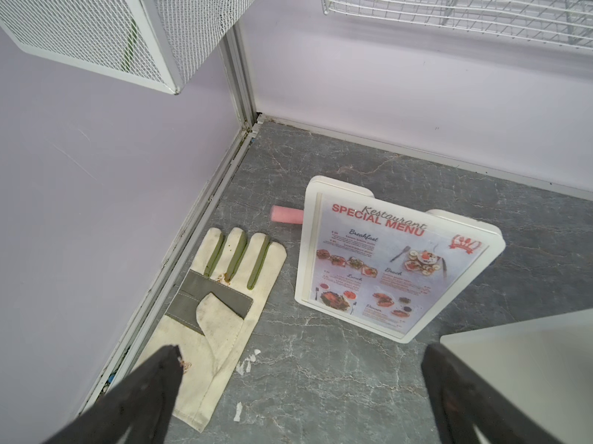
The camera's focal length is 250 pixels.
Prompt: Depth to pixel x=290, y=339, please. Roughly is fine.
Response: 37cm

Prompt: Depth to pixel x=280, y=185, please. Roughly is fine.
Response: 49cm

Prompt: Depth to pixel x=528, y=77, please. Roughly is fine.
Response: 37cm

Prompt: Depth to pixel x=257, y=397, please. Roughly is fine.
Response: 34cm

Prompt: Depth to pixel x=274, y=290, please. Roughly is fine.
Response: 40cm

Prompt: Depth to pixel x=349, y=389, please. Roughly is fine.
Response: 34cm

